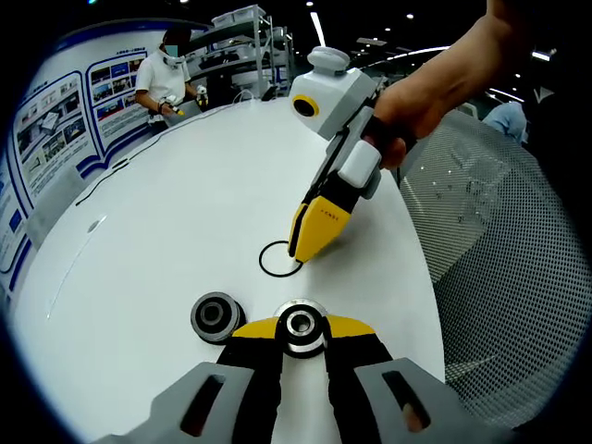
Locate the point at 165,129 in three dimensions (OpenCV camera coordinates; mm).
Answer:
(-1021, -741, 1090)

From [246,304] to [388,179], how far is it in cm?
27.3

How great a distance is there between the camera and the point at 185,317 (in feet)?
0.465

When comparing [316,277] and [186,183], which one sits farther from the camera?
[186,183]

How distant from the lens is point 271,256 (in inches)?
7.54

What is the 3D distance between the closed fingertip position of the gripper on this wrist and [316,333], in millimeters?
16

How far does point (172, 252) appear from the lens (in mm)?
200

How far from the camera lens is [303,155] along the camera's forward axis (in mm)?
363

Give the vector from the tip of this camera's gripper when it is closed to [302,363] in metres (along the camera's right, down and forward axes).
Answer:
(-0.001, 0.040, 0.002)

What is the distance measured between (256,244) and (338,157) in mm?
121

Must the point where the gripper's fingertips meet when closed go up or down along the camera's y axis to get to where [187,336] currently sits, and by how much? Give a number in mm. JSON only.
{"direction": "down", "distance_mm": 35}

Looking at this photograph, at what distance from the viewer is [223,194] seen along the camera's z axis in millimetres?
279

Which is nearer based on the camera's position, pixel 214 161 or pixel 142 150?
pixel 214 161

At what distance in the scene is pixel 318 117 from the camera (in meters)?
0.166

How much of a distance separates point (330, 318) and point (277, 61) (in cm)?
333.5

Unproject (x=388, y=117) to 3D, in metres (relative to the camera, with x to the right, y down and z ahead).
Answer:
(0.080, -0.097, 0.143)

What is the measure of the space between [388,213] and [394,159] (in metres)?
0.079

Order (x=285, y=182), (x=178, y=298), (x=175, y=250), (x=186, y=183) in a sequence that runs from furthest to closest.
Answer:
(x=186, y=183)
(x=285, y=182)
(x=175, y=250)
(x=178, y=298)

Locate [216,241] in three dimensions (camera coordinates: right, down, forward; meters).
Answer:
(-0.094, 0.017, 0.209)

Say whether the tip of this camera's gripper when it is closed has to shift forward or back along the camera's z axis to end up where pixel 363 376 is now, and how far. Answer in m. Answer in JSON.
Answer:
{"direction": "back", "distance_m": 0.066}

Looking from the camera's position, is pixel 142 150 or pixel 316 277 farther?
pixel 142 150

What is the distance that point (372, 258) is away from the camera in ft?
0.599

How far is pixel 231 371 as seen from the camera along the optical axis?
52 mm

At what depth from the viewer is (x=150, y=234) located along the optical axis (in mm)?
224

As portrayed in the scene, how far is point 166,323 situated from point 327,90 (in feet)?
0.824

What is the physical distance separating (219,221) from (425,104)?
27.0cm

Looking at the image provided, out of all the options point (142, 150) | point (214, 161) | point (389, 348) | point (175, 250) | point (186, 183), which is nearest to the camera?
point (389, 348)
